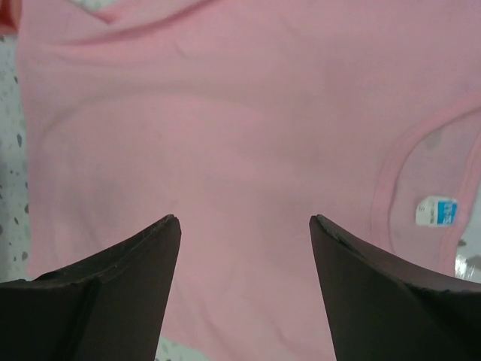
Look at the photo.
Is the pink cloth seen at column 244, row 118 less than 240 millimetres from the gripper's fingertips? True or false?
true
